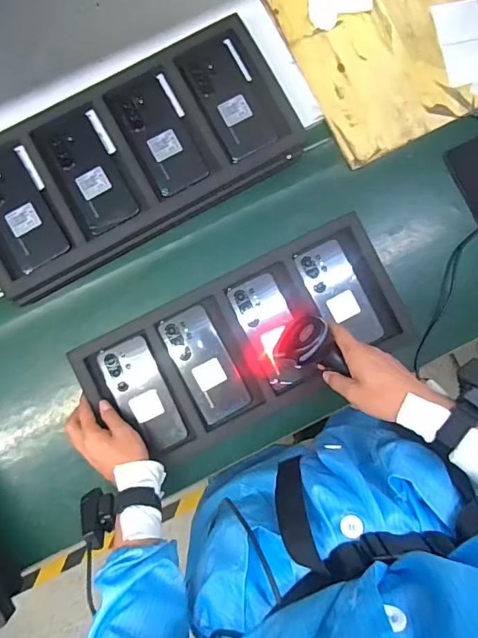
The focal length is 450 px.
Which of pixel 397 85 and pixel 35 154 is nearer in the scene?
pixel 35 154

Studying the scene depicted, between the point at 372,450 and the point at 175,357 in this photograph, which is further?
the point at 175,357

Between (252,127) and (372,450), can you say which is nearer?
(372,450)

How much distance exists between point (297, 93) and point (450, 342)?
467 millimetres

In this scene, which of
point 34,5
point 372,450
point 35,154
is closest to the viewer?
point 372,450

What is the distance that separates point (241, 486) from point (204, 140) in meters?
0.490

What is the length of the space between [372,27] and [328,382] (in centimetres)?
58.8

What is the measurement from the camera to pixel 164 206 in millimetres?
638

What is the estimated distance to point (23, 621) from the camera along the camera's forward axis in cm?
151.2

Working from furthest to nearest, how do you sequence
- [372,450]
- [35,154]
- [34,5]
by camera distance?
1. [34,5]
2. [35,154]
3. [372,450]

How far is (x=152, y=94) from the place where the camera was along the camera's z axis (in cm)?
64.8

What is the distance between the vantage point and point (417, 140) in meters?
0.736

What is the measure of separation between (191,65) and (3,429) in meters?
0.618

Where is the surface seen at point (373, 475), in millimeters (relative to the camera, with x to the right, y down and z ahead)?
(149, 175, 514)

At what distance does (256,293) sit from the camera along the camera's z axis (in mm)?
692

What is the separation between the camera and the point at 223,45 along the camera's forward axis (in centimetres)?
66.0

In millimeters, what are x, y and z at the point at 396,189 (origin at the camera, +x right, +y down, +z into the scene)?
(253, -211, 736)

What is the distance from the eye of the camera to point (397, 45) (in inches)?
29.18

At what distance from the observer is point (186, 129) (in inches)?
25.65

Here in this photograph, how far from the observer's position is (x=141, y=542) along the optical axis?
1.717ft

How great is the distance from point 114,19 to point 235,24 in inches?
8.35

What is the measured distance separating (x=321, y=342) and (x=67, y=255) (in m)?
0.369

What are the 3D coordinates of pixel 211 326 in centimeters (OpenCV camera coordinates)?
(-4.4, 1.2, 68.8)
